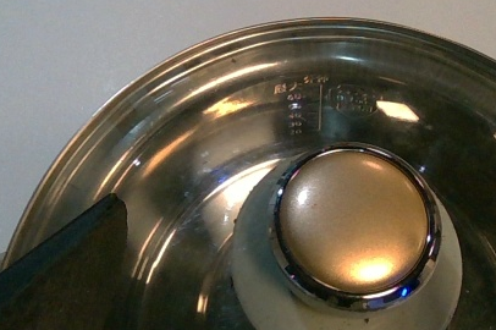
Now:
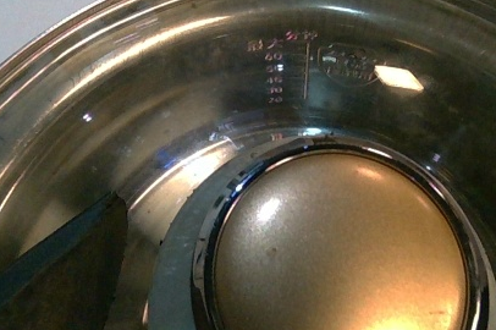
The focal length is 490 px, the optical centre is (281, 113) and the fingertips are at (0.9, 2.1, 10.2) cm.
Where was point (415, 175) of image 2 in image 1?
[400, 163]
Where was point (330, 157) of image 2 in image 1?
[346, 153]
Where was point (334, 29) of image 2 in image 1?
[340, 74]
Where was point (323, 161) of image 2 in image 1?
[342, 156]
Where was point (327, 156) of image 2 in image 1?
[344, 153]
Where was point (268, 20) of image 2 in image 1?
[289, 69]
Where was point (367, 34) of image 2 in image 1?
[366, 77]
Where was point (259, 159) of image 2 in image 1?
[300, 159]
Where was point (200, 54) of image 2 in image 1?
[239, 96]
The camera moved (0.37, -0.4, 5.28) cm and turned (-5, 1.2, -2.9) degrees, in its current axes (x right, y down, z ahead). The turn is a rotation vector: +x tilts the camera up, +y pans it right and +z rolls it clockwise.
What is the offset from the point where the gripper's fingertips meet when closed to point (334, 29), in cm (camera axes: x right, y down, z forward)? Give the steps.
In image 1: (340, 74)
Lens distortion: small
With the camera's turn undone = (340, 74) rotated by (5, -1.2, 2.9) degrees = (333, 34)
Disparity in y = 34 − 29 = 5 px, too small to triangulate
Depth by eye ≈ 18.8 cm
Right of the camera = (x − centre x) × depth ÷ focal length = (334 − 281) × 18.8 ÷ 490 = 2.0 cm
Down from the camera = (y − centre y) × depth ÷ focal length = (29 − 113) × 18.8 ÷ 490 = -3.2 cm
From the fingertips = (right, down, depth) − fingertips = (2.0, -3.2, 18.8) − (0.9, 2.1, 10.2) = (1.1, -5.3, 8.6) cm
If I closed now, would that point be between the fingertips? no
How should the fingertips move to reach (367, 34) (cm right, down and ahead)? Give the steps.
In image 1: (366, 77)
Lens distortion: small
With the camera's turn undone = (366, 77) rotated by (5, -1.2, 2.9) degrees = (359, 38)
Disparity in x = 359 − 367 = -8 px, too small to triangulate
Depth by eye ≈ 18.6 cm
Right of the camera = (x − centre x) × depth ÷ focal length = (367 − 281) × 18.6 ÷ 490 = 3.3 cm
Down from the camera = (y − centre y) × depth ÷ focal length = (34 − 113) × 18.6 ÷ 490 = -3.0 cm
From the fingertips = (right, down, depth) − fingertips = (3.3, -3.0, 18.6) − (0.9, 2.1, 10.2) = (2.4, -5.1, 8.4) cm
If I closed now, would that point be between the fingertips? no
